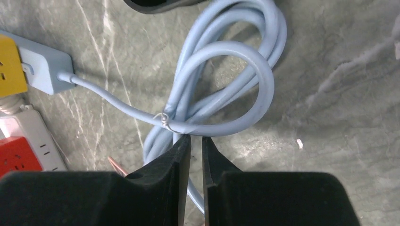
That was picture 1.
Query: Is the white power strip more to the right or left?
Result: left
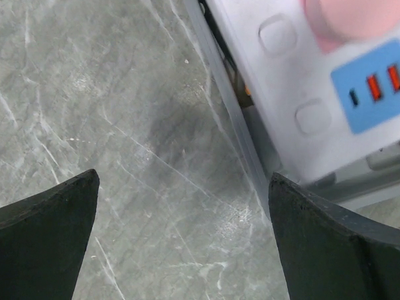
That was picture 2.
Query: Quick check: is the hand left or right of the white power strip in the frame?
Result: left
